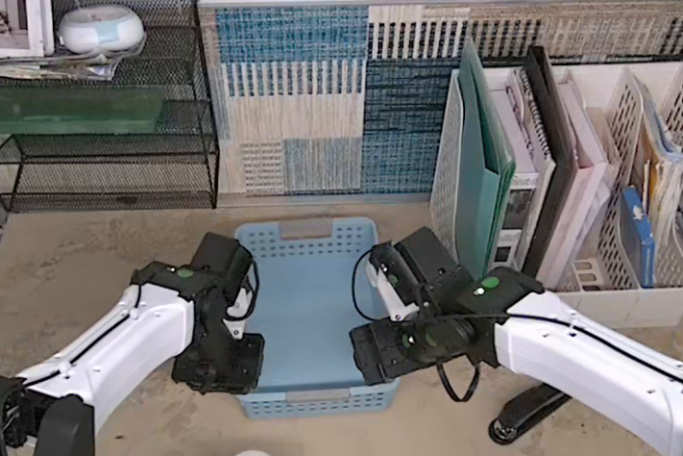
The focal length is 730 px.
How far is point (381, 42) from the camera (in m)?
1.050
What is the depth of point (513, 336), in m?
0.606
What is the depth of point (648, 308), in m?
1.025
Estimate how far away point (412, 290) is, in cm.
70.4
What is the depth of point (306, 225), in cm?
109.2
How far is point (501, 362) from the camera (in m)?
0.635
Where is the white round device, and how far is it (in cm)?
(88, 28), 88.4 cm
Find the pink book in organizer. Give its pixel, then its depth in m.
(578, 235), 0.993 m
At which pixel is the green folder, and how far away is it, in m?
(485, 169), 0.831 m
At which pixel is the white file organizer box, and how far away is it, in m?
(587, 170), 0.839 m
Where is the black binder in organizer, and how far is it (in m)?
(542, 72), 0.939 m
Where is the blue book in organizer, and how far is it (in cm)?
(632, 199), 97.6 cm
